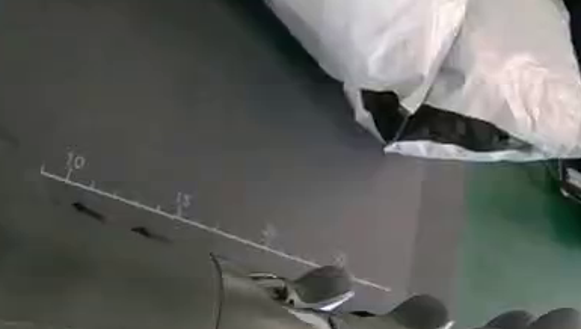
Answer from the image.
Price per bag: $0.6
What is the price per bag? $0.6
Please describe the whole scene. A dark grey surface fills most of the view, with a pale marked scale and two small dark arrow-like shapes on it. A crinkled white item with a dark opening or patch is at the top right, and there is a green area on the right. Some grey, curved shapes run along the bottom edge.
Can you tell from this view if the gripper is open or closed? No, too little of the gripper can be clearly made out to tell whether it is open or closed.
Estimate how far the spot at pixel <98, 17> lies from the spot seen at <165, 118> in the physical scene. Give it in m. The vector from the spot seen at <165, 118> to the spot at pixel <98, 17> has a length of 0.051 m.
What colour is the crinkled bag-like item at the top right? White with some black
